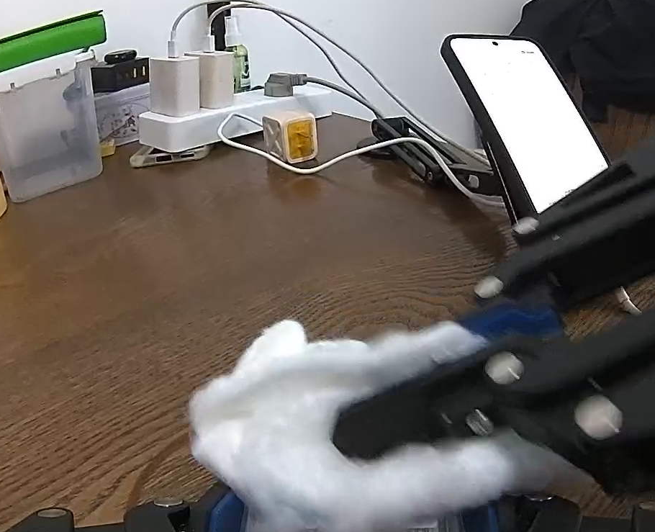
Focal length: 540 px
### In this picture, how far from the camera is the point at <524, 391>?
9.3 cm.

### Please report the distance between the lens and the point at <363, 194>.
37.6 cm.

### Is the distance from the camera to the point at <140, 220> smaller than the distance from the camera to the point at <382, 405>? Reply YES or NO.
NO.

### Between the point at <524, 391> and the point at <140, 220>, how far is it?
32.5 cm.

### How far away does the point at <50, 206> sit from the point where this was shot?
41.5 cm.

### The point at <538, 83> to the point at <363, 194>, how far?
14.4 cm.

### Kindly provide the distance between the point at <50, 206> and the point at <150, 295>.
21.4 cm.

